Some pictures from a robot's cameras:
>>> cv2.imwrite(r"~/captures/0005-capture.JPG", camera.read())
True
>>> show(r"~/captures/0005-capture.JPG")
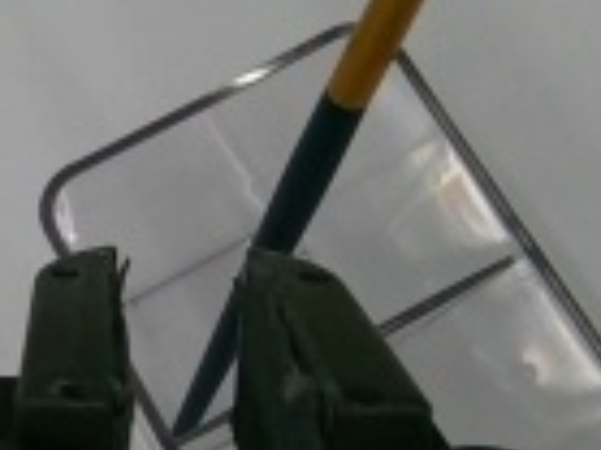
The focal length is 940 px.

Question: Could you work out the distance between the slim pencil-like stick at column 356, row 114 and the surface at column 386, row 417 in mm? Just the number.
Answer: 85

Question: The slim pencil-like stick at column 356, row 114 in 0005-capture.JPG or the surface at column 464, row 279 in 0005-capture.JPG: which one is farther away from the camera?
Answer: surface at column 464, row 279 in 0005-capture.JPG

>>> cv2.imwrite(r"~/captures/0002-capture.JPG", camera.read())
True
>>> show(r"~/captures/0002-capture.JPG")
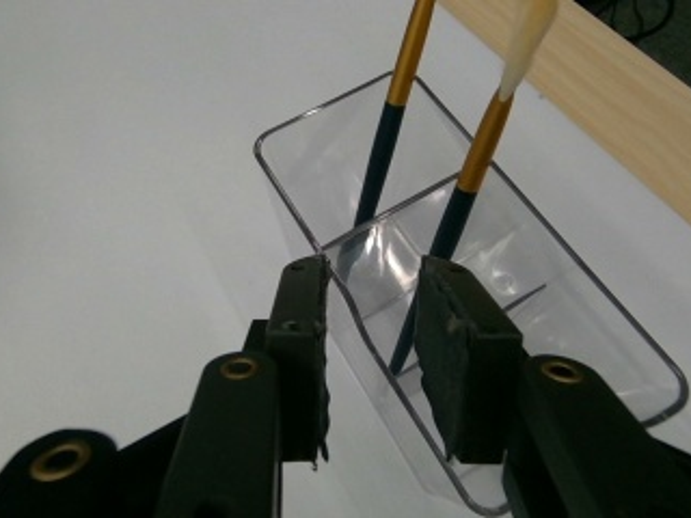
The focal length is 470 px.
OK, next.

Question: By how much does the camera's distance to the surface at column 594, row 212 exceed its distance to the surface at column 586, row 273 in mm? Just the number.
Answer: 123

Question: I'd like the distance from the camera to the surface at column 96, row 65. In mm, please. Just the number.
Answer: 313

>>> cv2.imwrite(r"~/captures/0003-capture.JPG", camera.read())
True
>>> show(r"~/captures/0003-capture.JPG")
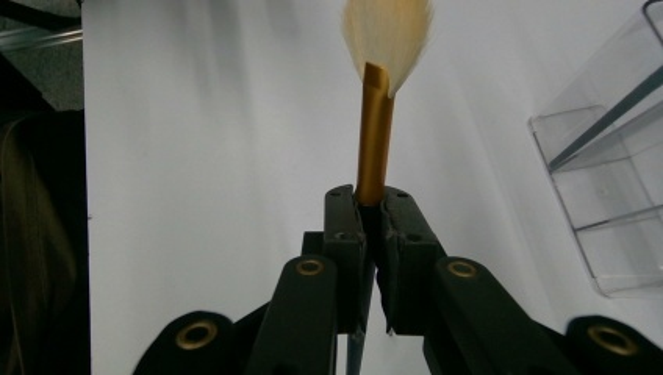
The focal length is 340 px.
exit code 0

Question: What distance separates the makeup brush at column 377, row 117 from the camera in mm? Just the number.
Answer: 87

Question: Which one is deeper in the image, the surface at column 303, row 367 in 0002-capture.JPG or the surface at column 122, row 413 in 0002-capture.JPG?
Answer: surface at column 122, row 413 in 0002-capture.JPG

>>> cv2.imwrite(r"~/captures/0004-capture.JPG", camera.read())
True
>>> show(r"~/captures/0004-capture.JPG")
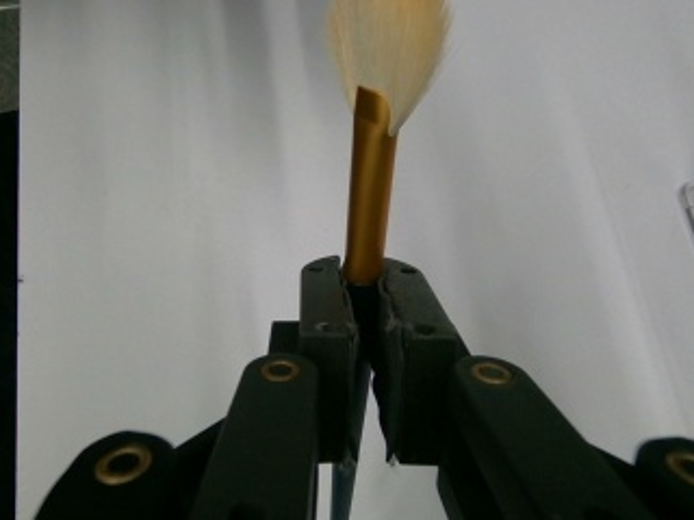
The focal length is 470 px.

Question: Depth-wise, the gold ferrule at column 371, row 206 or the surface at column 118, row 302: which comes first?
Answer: gold ferrule at column 371, row 206

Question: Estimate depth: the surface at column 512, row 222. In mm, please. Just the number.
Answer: 231

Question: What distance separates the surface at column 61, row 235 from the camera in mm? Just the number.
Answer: 221

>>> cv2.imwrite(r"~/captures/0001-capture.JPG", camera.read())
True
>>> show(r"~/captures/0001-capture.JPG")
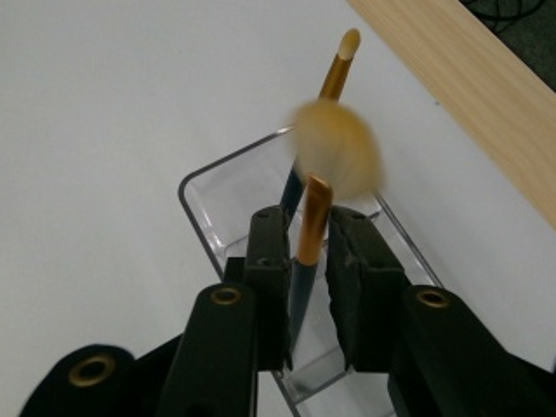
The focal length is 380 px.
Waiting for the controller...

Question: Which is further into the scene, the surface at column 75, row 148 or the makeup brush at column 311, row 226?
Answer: surface at column 75, row 148

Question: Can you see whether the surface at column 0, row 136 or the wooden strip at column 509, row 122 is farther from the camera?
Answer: wooden strip at column 509, row 122

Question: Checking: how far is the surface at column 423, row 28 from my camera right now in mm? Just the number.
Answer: 320

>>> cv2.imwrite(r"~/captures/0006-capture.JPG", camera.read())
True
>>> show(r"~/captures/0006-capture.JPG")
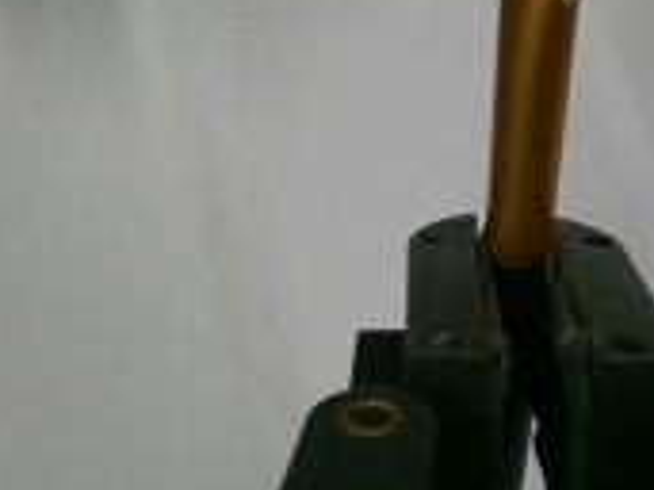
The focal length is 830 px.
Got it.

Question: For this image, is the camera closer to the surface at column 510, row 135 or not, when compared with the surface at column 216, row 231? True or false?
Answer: true

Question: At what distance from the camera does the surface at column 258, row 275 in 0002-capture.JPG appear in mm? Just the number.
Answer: 244

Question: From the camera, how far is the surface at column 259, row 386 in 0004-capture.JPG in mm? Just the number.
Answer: 68

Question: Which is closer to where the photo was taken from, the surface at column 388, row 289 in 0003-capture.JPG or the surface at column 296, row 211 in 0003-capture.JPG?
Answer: surface at column 388, row 289 in 0003-capture.JPG

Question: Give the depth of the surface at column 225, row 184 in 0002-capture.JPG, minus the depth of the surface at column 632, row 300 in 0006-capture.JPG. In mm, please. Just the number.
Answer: 184

